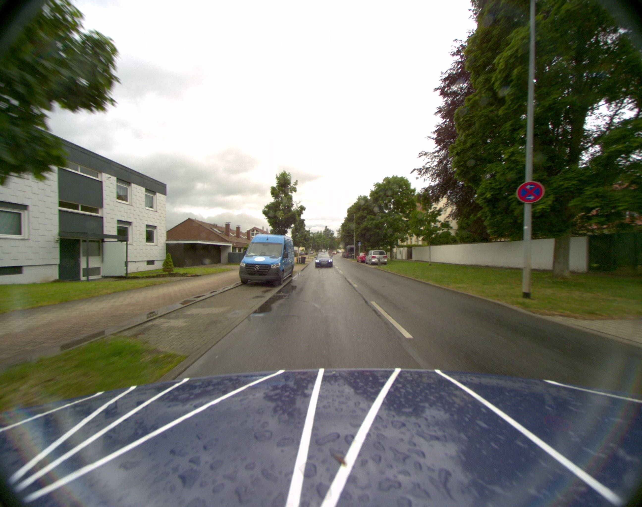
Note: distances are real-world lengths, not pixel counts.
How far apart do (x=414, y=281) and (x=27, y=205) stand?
18.6 m

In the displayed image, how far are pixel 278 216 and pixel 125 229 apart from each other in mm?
10628

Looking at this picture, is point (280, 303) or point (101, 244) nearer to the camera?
point (280, 303)

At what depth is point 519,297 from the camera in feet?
23.1

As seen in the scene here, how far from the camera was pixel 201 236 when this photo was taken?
105 feet

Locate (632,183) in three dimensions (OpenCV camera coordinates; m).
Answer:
(8.05, -1.87, 5.84)

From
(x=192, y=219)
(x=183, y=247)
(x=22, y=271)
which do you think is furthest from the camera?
(x=192, y=219)

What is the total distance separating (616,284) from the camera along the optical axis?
8457 mm

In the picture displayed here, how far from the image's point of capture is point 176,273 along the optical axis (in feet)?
51.1

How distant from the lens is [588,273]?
11.6 metres

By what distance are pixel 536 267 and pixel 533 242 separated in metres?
1.60

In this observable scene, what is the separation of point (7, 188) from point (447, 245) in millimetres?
27885

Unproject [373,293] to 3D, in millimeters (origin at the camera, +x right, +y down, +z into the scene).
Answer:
(2068, 1519, 9123)

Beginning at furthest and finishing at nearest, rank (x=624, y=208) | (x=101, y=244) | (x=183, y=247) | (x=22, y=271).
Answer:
(x=183, y=247) > (x=101, y=244) > (x=22, y=271) > (x=624, y=208)

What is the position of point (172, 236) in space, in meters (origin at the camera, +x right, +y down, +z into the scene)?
(-21.36, -2.77, 32.08)

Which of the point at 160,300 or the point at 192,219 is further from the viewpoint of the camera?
the point at 192,219

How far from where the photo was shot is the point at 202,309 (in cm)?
672

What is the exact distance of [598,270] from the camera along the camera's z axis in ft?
37.2

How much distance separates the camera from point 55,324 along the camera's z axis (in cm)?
502

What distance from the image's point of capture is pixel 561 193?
22.4 ft

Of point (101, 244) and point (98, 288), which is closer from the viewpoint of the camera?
point (98, 288)

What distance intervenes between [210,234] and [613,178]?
35.3 metres

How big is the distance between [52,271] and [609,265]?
2719 cm
